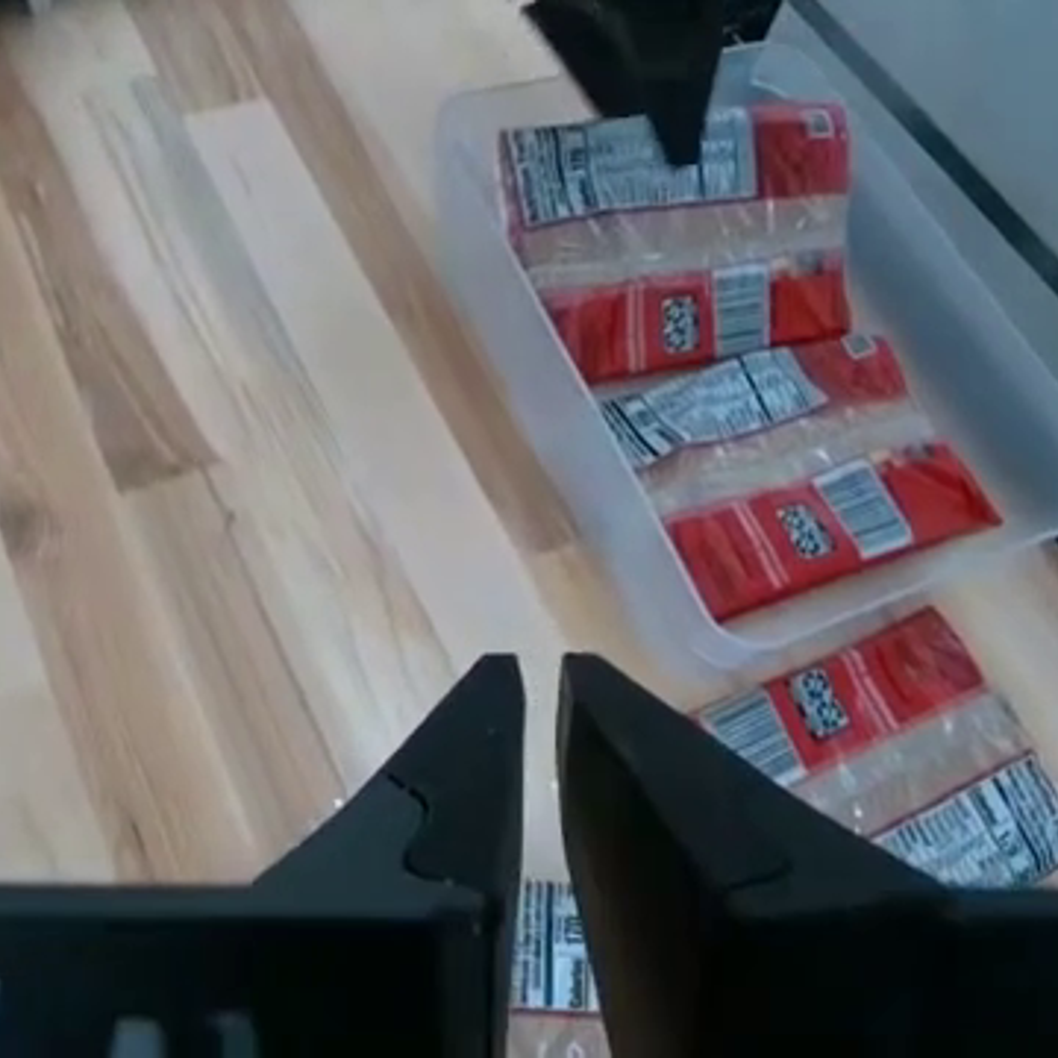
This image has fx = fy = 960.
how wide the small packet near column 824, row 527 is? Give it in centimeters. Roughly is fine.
4
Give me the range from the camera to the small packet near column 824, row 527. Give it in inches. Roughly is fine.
14
